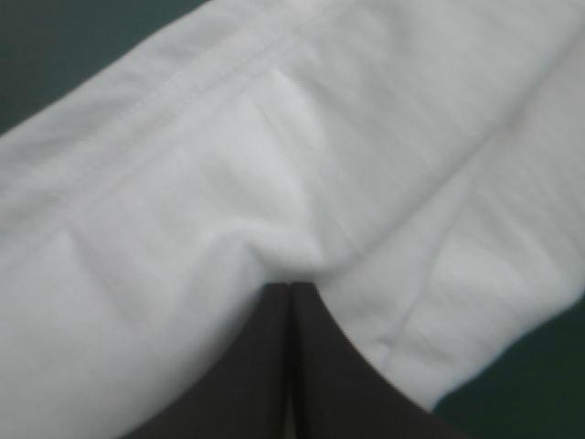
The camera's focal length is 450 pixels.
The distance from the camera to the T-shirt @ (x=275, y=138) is 0.126m.
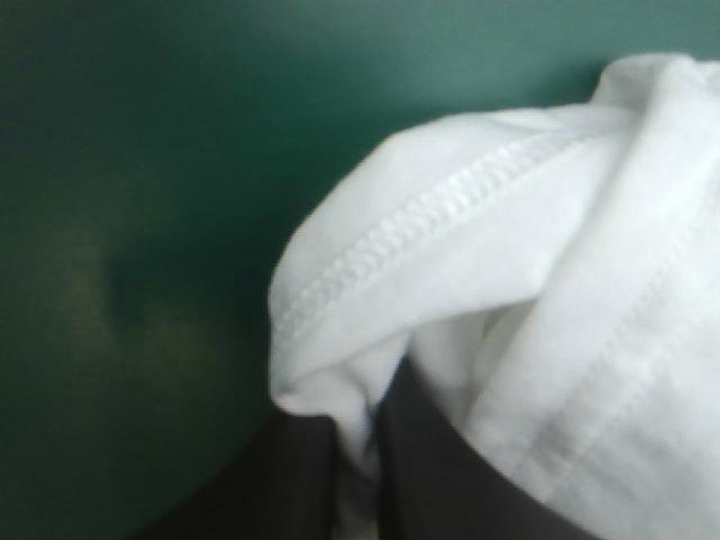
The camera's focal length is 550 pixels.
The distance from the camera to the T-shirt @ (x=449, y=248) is 0.079m.
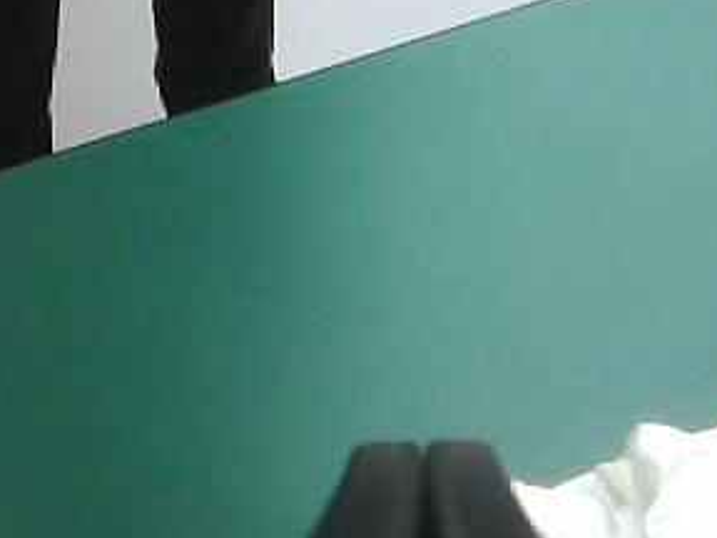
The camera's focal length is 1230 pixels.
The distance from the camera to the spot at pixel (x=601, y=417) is 0.581m.
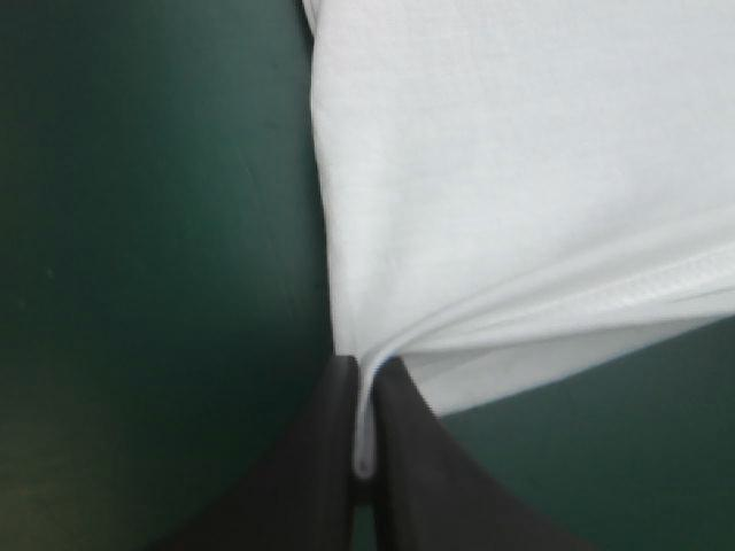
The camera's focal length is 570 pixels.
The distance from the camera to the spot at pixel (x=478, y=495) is 0.069m.
